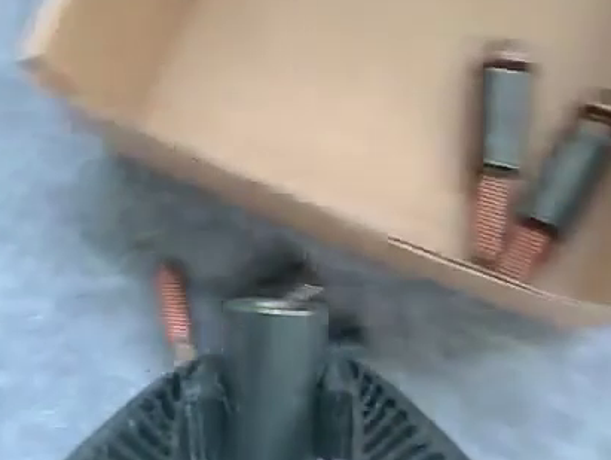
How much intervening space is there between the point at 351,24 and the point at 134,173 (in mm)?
100

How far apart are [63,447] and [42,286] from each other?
2.36 inches

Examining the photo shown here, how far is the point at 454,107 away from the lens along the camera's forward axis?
0.24 meters

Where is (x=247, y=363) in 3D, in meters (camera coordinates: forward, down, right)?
(0.118, 0.024, -0.010)

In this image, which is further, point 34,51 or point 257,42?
point 257,42

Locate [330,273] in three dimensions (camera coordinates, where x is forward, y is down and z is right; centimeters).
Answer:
(23.9, 1.5, 0.9)

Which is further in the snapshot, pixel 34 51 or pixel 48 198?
pixel 48 198

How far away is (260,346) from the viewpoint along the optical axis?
0.387 ft

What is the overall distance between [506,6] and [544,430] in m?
0.15

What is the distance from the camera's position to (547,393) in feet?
0.70

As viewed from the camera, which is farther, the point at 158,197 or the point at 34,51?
the point at 158,197

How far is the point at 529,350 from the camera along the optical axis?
218mm

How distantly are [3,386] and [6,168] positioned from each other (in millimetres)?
84

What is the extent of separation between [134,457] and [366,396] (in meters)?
0.04

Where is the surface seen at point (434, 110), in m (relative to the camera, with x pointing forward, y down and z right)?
(0.241, -0.043, 0.047)

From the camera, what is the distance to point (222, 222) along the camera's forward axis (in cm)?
25.2

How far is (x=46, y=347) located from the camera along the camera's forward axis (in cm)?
25.5

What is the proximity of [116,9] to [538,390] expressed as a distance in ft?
0.60

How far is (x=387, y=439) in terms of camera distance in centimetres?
10.4

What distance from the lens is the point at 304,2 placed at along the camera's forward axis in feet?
0.86

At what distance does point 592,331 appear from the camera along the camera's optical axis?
0.707ft
